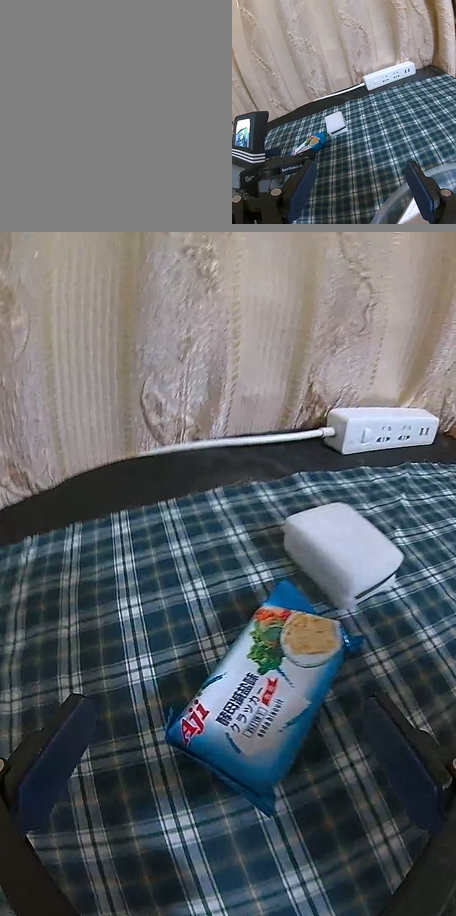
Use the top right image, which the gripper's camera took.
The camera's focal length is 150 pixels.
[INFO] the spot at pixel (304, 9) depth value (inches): 14.1
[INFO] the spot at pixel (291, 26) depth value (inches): 15.0
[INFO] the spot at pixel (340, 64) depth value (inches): 18.9
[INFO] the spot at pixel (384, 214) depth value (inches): 5.7
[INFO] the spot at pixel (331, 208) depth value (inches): 8.1
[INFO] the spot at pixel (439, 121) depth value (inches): 10.5
